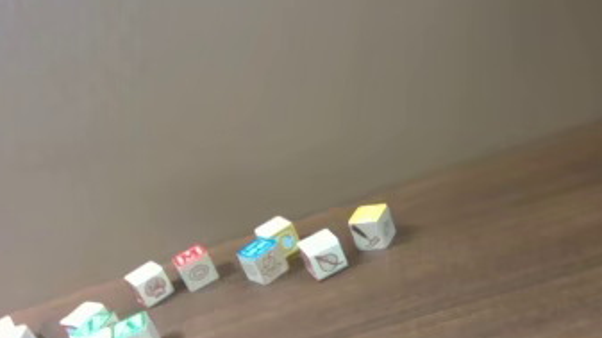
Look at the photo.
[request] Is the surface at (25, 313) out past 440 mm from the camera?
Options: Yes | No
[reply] Yes
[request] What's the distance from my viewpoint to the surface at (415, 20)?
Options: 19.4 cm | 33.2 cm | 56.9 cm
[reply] 56.9 cm
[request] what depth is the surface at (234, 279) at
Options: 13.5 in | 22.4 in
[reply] 22.4 in
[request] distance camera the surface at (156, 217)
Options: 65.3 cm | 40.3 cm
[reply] 65.3 cm
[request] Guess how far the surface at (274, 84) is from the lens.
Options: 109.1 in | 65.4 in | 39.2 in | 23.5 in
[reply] 23.5 in
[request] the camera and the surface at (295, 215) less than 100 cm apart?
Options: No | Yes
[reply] Yes
